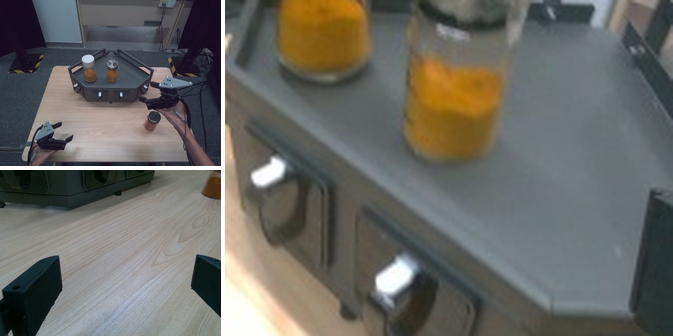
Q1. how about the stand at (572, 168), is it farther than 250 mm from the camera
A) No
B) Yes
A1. B) Yes

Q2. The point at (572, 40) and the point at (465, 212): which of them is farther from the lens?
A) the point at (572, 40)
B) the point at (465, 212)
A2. A) the point at (572, 40)

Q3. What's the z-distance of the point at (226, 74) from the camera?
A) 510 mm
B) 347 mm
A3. B) 347 mm

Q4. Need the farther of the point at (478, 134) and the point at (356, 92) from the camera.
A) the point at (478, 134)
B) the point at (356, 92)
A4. B) the point at (356, 92)

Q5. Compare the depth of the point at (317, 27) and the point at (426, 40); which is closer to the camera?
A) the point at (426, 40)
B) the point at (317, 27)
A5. A) the point at (426, 40)

